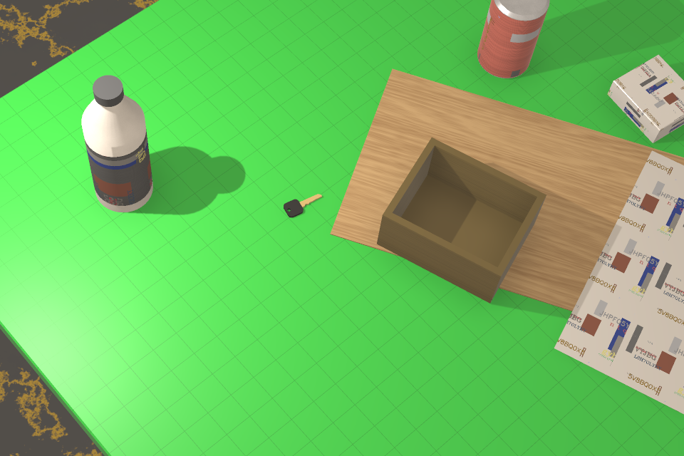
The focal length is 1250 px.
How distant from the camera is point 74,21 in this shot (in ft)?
8.676

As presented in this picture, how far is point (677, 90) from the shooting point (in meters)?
1.511

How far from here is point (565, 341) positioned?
1.370m

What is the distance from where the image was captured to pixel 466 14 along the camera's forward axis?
1.582 metres

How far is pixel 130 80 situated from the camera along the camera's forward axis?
4.916ft

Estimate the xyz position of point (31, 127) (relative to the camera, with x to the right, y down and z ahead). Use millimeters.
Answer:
(-362, -117, 1456)

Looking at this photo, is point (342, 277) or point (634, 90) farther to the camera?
point (634, 90)

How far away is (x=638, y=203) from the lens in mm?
1463

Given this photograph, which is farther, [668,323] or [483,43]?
[483,43]

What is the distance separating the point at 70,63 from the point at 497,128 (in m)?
0.520

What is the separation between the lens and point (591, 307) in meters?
1.393

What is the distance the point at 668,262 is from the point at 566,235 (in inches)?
4.70

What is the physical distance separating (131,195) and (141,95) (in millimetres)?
162

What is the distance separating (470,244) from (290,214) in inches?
8.18

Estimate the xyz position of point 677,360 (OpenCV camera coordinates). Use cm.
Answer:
(36.8, 14.6, 136.9)

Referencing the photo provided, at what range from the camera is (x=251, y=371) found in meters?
1.330
